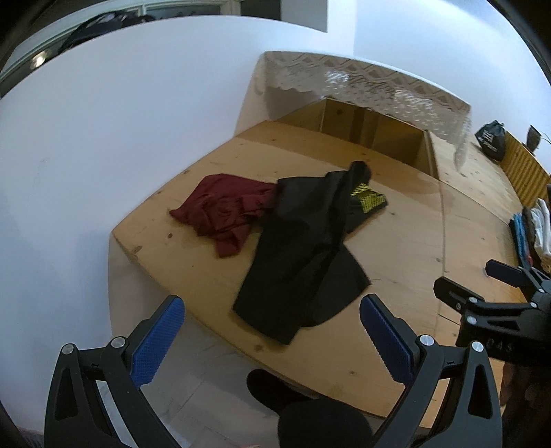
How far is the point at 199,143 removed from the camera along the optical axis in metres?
0.565

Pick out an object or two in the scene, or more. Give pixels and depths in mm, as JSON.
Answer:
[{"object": "maroon garment", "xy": [227, 210], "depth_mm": 398}, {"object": "wall", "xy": [121, 121], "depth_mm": 325}]

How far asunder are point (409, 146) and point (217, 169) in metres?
1.125

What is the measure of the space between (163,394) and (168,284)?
56.5 centimetres

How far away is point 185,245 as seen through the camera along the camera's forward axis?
384 millimetres

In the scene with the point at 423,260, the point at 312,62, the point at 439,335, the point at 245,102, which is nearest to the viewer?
the point at 439,335

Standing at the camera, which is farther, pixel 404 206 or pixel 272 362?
pixel 404 206

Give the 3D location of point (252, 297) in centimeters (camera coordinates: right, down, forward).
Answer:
(-2.9, 9.6, 30.3)

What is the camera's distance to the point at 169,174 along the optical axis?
0.522 metres

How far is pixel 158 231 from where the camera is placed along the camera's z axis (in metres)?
0.408

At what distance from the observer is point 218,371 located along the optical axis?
0.595 metres

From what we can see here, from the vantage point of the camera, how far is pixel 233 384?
1.856 ft

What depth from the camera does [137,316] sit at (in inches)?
23.26

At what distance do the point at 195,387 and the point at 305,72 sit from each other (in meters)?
1.127

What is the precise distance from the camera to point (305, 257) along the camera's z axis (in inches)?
12.84

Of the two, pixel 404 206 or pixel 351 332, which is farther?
pixel 404 206

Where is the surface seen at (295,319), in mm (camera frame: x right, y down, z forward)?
(32, 121, 278)

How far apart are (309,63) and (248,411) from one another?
3.762ft
